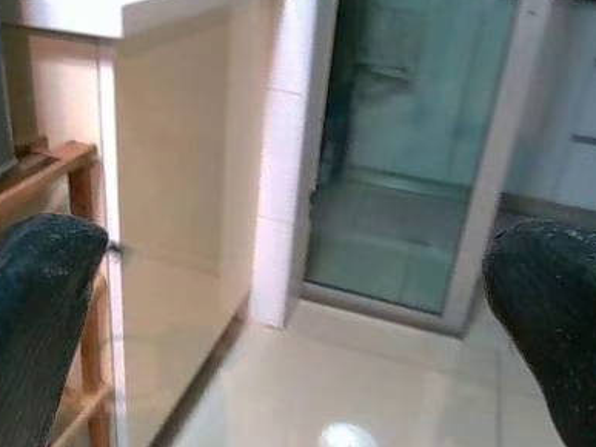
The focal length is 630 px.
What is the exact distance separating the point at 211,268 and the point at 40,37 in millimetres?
529

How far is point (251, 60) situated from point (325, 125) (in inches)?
12.21

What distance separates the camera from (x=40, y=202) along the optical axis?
2.357 feet

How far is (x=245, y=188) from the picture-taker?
3.775 ft

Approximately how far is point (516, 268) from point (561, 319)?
0.012 metres

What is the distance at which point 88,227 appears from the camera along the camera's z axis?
9.7cm

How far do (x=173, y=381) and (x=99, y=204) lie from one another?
1.370 ft

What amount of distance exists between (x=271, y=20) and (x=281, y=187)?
1.053ft

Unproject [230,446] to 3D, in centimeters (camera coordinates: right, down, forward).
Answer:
(-11.7, 37.7, 107.9)

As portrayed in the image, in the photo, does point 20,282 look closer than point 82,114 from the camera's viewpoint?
Yes

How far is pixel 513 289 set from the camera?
97 millimetres

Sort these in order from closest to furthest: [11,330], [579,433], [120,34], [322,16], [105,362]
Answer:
[11,330]
[579,433]
[120,34]
[105,362]
[322,16]

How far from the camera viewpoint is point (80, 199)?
696 millimetres

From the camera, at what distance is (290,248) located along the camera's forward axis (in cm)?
128.4

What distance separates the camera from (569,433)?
0.092 meters

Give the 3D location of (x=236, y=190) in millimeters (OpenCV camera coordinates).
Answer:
(-111, -59, 1098)

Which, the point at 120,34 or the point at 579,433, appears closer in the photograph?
the point at 579,433

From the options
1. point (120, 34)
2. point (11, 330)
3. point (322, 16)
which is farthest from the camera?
point (322, 16)

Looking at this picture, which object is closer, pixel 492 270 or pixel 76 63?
pixel 492 270

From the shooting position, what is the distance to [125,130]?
0.691m

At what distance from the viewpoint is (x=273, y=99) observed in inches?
44.72

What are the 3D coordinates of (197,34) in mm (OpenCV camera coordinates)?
(-134, -252, 814)

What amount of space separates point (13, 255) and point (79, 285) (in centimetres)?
1.1
